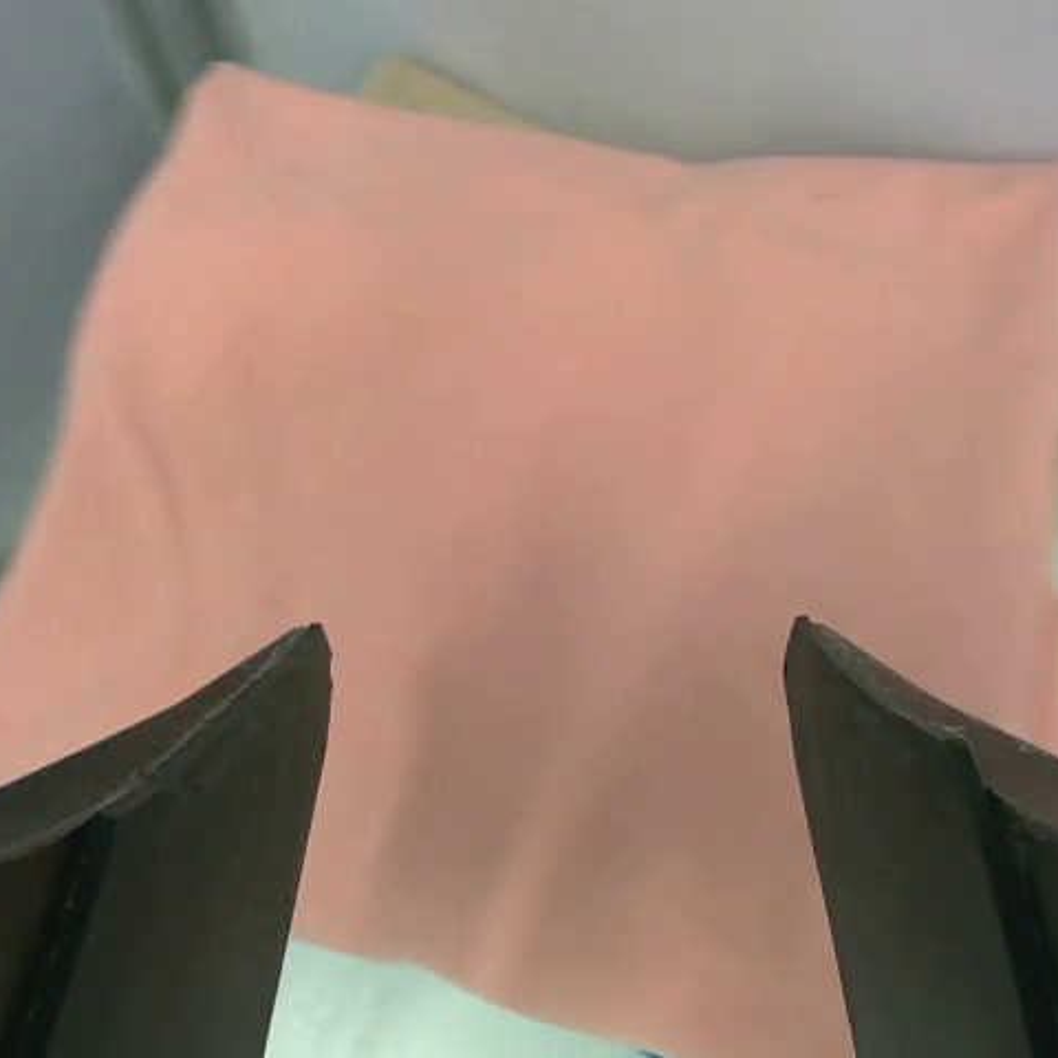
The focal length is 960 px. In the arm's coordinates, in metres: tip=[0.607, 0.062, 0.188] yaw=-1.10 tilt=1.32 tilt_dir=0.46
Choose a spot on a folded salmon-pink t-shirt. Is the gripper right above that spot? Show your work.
Folded salmon-pink t-shirt: at (571, 419)
Where the gripper would land: (547, 760)
Error right in the picture ≈ 0.006 m
Error up in the picture ≈ 0.090 m
Picture right, in the arm's axes = (cos(yaw), sin(yaw)) = (cos(-1.10), sin(-1.10)) = (0.454, -0.891)
Picture up, in the arm's axes = (-sin(yaw), cos(yaw)) = (0.891, 0.454)
Move = error right × picture right + error up × picture up = 0.006 × (0.454, -0.891) + 0.090 × (0.891, 0.454) = (0.083, 0.036) m
New position = tip + move = (0.607, 0.062) + (0.083, 0.036) = (0.690, 0.098) m
Length of the move = √(0.083² + 0.036²) = 0.090 m
Lined up (within 0.02 m)? 0.090 ≥ 0.02, so no
